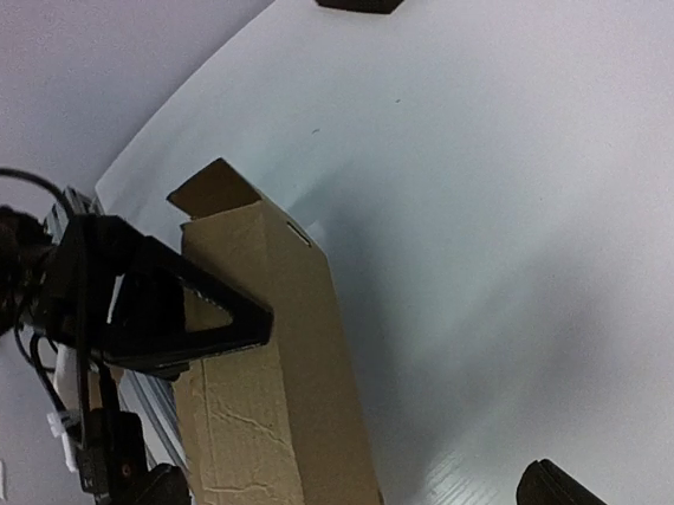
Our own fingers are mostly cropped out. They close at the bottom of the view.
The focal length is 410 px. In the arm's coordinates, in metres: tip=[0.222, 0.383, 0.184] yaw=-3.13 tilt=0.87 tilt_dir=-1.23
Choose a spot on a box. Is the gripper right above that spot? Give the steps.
Box: pixel (283, 478)
Spot straight below the gripper: (452, 446)
Offset right in the picture ≈ -0.054 m
Offset up in the picture ≈ -0.006 m
Picture right, in the arm's axes = (cos(yaw), sin(yaw)) = (cos(-3.13), sin(-3.13)) = (-1.000, -0.012)
Picture up, in the arm's axes = (-sin(yaw), cos(yaw)) = (0.012, -1.000)
Move = offset right × picture right + offset up × picture up = -0.054 × (-1.000, -0.012) + (-0.006) × (0.012, -1.000) = (0.054, 0.007) m
Target = tip + move = (0.222, 0.383) + (0.054, 0.007) = (0.276, 0.390) m
Distance to move = √(0.054² + 0.007²) = 0.054 m
Lined up (within 0.02 m)? 0.054 ≥ 0.02, so no
